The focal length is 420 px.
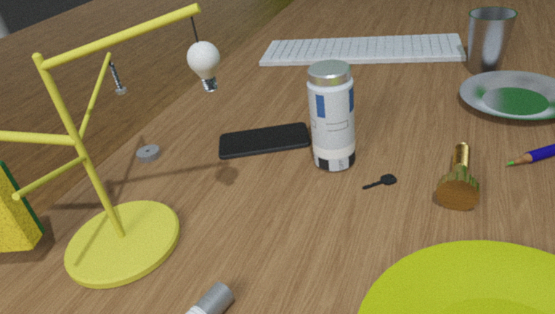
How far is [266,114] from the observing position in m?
0.755

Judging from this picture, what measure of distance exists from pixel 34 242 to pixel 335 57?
2.139 feet

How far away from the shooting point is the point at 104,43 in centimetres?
37.6

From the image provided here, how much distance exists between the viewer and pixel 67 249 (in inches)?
20.16

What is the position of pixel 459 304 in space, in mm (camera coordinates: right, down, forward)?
(173, 140, 393)

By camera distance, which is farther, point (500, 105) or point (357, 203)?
point (500, 105)

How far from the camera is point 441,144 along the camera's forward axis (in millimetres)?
612

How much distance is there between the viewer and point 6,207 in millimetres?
451

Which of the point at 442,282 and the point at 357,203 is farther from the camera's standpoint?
the point at 357,203

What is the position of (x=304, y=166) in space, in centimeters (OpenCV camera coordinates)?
(3.9, 1.3, 61.2)

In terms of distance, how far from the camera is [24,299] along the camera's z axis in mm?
476

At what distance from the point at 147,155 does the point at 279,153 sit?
0.212 meters

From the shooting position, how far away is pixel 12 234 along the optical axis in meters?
0.472

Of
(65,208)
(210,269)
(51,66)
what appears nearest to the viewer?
(51,66)

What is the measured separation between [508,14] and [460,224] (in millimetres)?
469

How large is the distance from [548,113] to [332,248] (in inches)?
16.30

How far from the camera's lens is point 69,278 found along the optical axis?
0.493m

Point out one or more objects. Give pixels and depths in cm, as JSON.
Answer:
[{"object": "plate", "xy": [519, 94], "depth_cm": 69.0}, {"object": "key", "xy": [383, 180], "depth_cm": 55.7}, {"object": "gear", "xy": [148, 153], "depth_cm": 67.3}, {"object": "phone", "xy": [264, 140], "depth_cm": 66.8}]
